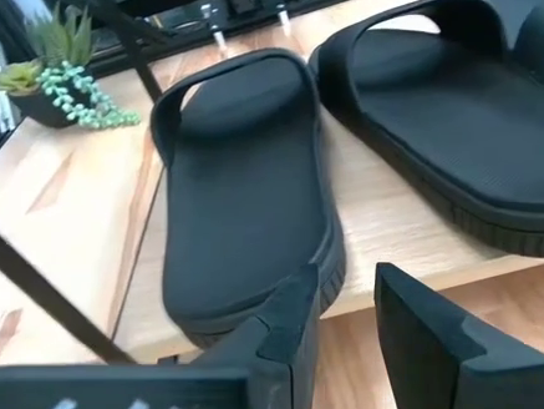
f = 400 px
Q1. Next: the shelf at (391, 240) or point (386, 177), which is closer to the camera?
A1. The shelf at (391, 240).

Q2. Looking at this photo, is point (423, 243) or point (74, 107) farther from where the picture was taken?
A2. Point (74, 107).

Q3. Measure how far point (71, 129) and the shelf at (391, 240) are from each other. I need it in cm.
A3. 49.5 cm.

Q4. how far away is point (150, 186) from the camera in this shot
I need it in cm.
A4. 38.9 cm.

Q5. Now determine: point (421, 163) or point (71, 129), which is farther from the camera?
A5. Point (71, 129).

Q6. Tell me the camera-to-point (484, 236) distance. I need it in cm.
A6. 15.5 cm.

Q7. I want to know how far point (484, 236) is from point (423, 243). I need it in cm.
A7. 2.9 cm.

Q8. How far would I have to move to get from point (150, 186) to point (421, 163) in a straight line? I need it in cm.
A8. 27.4 cm.

